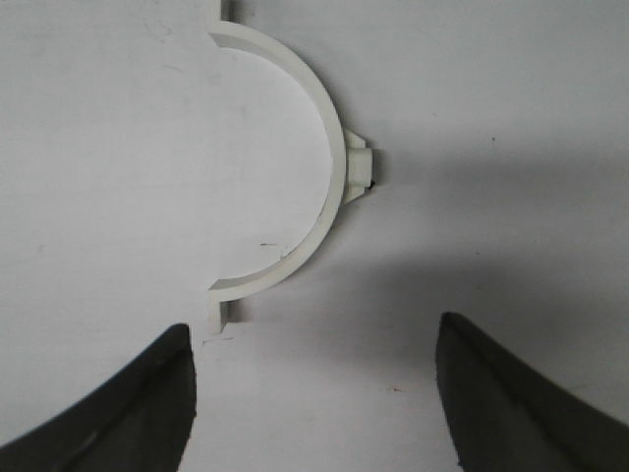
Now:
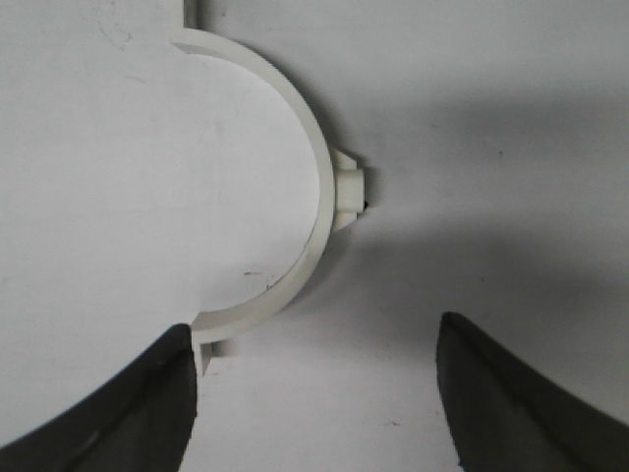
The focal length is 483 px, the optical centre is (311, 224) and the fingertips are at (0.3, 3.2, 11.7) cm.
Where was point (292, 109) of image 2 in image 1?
[310, 97]
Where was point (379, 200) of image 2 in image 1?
[385, 179]
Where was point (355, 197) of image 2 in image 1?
[364, 172]
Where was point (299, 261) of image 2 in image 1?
[310, 233]
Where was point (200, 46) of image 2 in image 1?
[235, 37]
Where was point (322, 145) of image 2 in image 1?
[337, 128]
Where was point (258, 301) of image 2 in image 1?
[273, 269]
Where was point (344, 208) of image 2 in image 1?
[354, 182]
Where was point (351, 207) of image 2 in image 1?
[360, 181]
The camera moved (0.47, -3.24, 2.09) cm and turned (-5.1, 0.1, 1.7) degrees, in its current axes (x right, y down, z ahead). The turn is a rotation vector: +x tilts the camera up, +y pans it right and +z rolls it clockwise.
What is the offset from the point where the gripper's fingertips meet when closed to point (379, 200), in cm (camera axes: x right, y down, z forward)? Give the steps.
Same point in image 1: (385, 179)
Lens distortion: small
With the camera's turn undone = (385, 179) rotated by (5.1, -0.1, -1.7) degrees = (383, 133)
Parallax in y = 133 - 200 = -67 px
Pixels from centre = 133 - 224 = -91 px
Depth = (focal length * move down - pixels from centre * move ahead) / parallax = (483 * (-3.24) - (-91) * 2.09) / (-67) = (-1564.92 - (-190.19)) / (-67) = -1374.73 / (-67) = 20.5 cm
Right of the camera = (x - centre x) * depth / focal length = (379 - 311) * 20.5 / 483 = 2.9 cm
Down from the camera = (y - centre y) * depth / focal length = (200 - 224) * 20.5 / 483 = -1.0 cm
From the fingertips = (right, down, depth) - fingertips = (2.9, -1.0, 20.5) - (0.3, 3.2, 11.7) = (2.6, -4.2, 8.8) cm
If I closed now, would that point be between the fingertips? no
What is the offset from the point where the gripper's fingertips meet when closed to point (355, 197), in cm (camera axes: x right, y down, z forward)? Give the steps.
Same point in image 1: (364, 172)
Lens distortion: small
With the camera's turn undone = (364, 172) rotated by (5.1, -0.1, -1.7) degrees = (362, 126)
Parallax in y = 126 - 197 = -71 px
Pixels from centre = 126 - 224 = -98 px
Depth = (focal length * move down - pixels from centre * move ahead) / parallax = (483 * (-3.24) - (-98) * 2.09) / (-71) = (-1564.92 - (-204.82)) / (-71) = -1360.1 / (-71) = 19.2 cm
Right of the camera = (x - centre x) * depth / focal length = (355 - 311) * 19.2 / 483 = 1.7 cm
Down from the camera = (y - centre y) * depth / focal length = (197 - 224) * 19.2 / 483 = -1.1 cm
From the fingertips = (right, down, depth) - fingertips = (1.7, -1.1, 19.2) - (0.3, 3.2, 11.7) = (1.4, -4.3, 7.5) cm
If I closed now, would that point be between the fingertips? no
